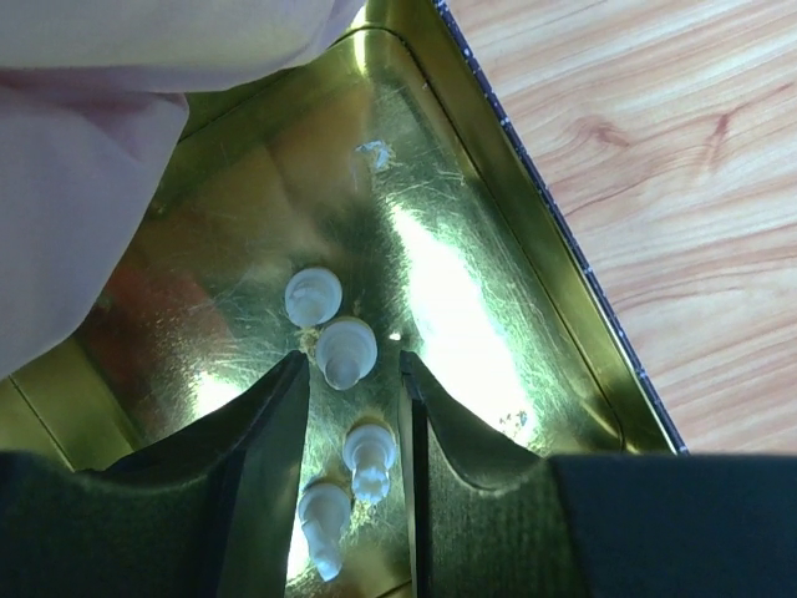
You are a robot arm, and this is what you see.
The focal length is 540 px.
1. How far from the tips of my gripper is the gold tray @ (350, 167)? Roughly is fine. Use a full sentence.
Measured from the fingertips, the gold tray is 7 centimetres away.
